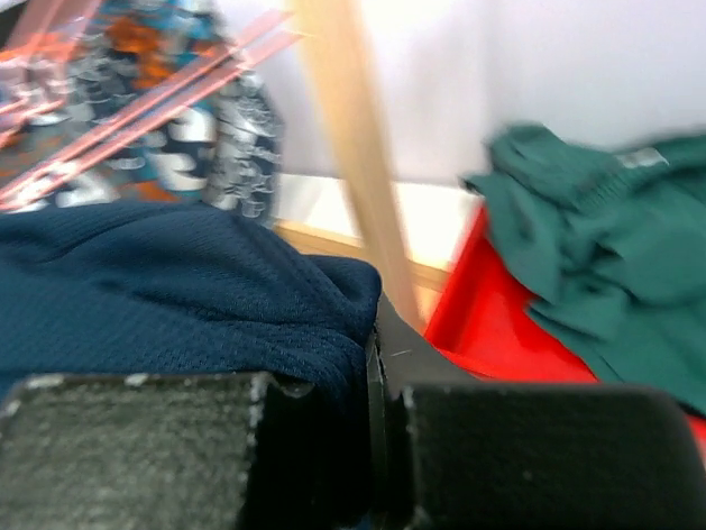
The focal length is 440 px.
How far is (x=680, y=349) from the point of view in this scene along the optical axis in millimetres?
434

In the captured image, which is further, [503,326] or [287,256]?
[503,326]

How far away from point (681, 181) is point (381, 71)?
1.290 ft

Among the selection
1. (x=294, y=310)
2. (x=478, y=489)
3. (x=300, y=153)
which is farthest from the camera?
(x=300, y=153)

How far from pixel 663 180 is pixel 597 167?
0.067 meters

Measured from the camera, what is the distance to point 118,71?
1.559ft

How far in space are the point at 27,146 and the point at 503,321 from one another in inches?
21.00

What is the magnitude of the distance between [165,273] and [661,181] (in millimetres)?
539

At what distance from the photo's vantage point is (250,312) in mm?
97

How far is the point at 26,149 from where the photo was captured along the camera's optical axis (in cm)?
41.0

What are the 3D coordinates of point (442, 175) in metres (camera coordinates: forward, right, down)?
(0.707, 0.144, -0.144)

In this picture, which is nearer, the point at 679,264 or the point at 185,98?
the point at 679,264

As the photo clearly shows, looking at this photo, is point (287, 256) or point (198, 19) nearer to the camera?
point (287, 256)

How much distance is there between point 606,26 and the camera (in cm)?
47.8

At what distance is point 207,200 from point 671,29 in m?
0.582

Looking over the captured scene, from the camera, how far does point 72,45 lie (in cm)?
44.2

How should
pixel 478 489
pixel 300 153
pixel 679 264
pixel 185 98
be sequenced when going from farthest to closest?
pixel 300 153, pixel 185 98, pixel 679 264, pixel 478 489

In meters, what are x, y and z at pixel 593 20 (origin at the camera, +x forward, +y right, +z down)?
(0.479, 0.265, -0.269)

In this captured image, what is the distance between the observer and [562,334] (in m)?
0.495

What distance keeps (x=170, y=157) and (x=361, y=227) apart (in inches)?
12.48

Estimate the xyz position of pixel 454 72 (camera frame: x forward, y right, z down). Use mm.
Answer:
(579, 133, -255)

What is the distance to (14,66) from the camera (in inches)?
16.19

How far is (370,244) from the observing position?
1.175 feet
